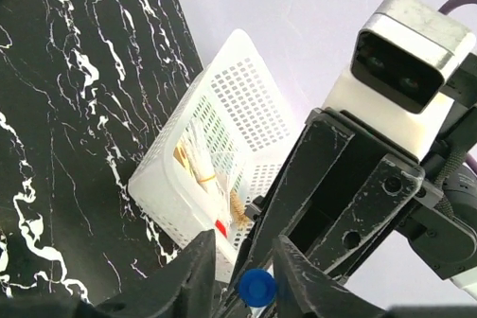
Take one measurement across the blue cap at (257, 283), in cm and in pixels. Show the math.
Actual span: about 1.2 cm
Opposite edges: (257, 269), (257, 307)
Span in pixels = 307 - 269 = 38 px
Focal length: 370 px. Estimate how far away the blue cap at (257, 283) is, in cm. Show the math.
Distance = focal length * actual span / span in pixels = 370 * 1.2 / 38 = 11.7 cm
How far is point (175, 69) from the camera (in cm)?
57.6
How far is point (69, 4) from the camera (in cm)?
42.3
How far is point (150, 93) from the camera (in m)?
0.511
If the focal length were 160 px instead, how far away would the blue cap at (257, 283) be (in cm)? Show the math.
Distance = focal length * actual span / span in pixels = 160 * 1.2 / 38 = 5.1 cm
